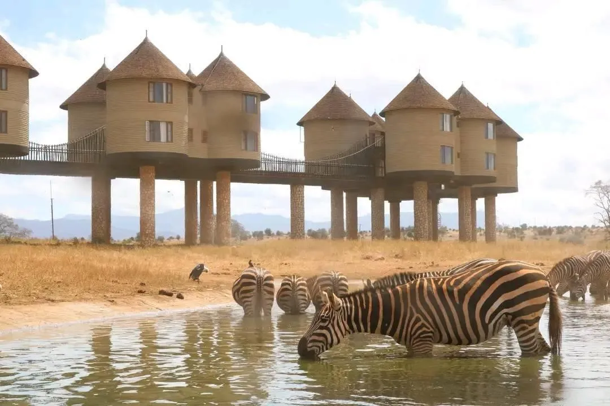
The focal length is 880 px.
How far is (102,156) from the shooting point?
5959cm

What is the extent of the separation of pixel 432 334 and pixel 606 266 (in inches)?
639

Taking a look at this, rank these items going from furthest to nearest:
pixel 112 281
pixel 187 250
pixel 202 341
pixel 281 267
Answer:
pixel 187 250
pixel 281 267
pixel 112 281
pixel 202 341

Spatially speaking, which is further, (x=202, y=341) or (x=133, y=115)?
(x=133, y=115)

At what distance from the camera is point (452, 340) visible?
1435 centimetres

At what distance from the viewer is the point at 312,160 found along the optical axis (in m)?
74.4

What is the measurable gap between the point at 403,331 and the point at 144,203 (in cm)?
4730

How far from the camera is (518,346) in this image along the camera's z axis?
1659 cm

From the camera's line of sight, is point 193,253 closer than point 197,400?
No

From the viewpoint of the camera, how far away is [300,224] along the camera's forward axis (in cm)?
7031

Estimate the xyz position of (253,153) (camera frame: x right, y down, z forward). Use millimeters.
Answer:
(-3746, -3623, 63531)

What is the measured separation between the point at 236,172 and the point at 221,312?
134ft

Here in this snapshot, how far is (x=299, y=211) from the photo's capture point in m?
70.4

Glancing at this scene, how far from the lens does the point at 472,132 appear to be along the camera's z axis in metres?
77.9

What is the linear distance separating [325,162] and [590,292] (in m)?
43.6

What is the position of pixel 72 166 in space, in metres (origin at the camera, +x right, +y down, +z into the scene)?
(-15.67, -2.46, 59.09)

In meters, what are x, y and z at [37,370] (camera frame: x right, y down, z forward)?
(-4.42, 2.77, 14.49)

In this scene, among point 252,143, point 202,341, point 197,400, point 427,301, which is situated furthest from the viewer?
point 252,143

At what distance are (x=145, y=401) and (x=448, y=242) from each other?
172 feet

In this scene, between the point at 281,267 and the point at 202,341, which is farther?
the point at 281,267

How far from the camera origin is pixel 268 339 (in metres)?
18.5

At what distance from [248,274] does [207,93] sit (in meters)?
40.6

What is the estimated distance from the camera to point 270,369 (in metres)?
14.3
